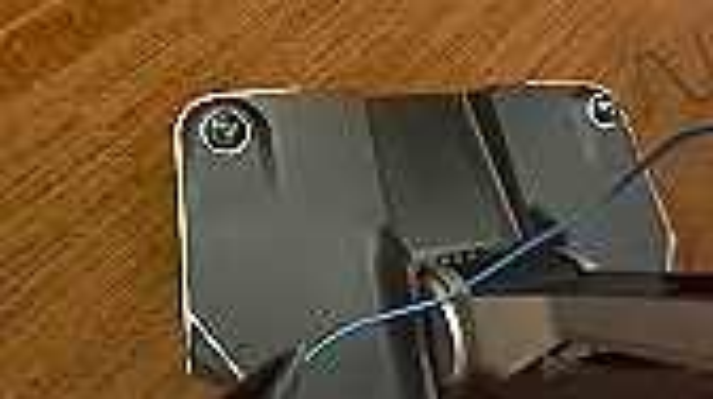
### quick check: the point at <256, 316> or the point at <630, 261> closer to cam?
the point at <256, 316>

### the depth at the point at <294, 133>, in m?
0.456m

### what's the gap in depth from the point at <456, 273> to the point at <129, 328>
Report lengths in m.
0.251m

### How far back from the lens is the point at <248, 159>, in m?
0.436m

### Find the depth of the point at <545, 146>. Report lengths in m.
0.549m

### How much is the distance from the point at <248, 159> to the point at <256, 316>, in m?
0.172m

